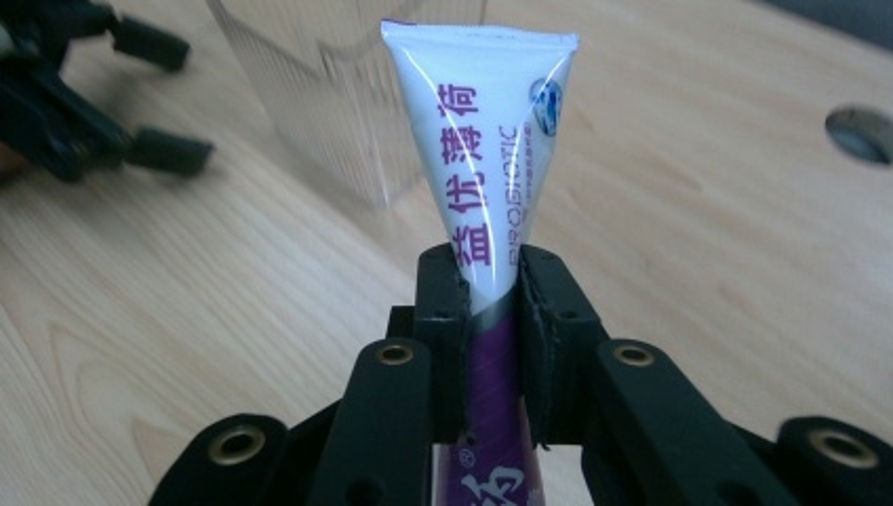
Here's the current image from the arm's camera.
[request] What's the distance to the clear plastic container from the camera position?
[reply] Approximately 18.2 cm.
